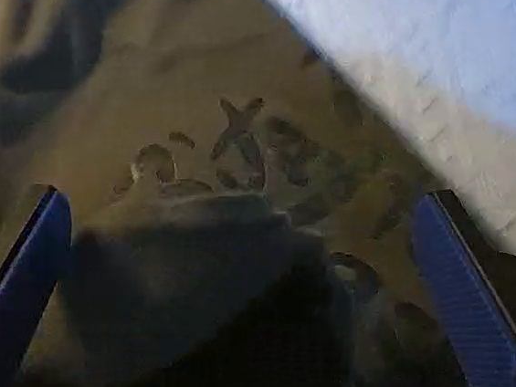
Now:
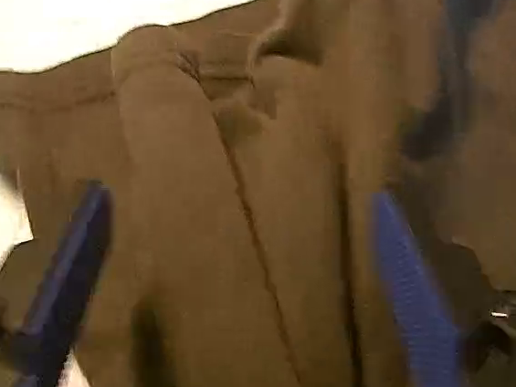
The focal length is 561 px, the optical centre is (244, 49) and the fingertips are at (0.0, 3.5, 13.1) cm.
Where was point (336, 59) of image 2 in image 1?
out of view
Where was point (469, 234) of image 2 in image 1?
[60, 150]
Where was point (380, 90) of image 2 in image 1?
[0, 47]
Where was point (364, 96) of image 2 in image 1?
out of view
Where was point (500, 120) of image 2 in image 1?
[124, 63]
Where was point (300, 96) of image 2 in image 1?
out of view
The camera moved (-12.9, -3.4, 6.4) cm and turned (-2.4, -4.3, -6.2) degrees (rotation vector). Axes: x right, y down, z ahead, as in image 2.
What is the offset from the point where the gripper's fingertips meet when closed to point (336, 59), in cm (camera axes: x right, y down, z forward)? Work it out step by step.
In image 1: out of view, so can't triangulate
Estimated depth ≈ 18.5 cm
Right of the camera = (x − centre x) × depth / focal length = (336 − 244) × 18.5 / 561 = 3.0 cm
Down from the camera = (y − centre y) × depth / focal length = (59 − 49) × 18.5 / 561 = 0.3 cm
Offset = (right, down, depth) − fingertips = (3.0, 0.3, 18.5) − (0.0, 3.5, 13.1) = (3.0, -3.2, 5.4) cm
Between the fingers? no
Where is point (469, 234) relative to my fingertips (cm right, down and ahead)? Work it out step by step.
In image 1: (60, 150)
Lens distortion: too large to triangulate
Estimated depth ≈ 15.6 cm
Right of the camera ≈ 6.9 cm
Down from the camera ≈ 5.7 cm
Offset = (right, down, depth) − fingertips = (6.9, 5.7, 15.6) − (0.0, 3.5, 13.1) = (6.9, 2.2, 2.5) cm
Between the fingers? no
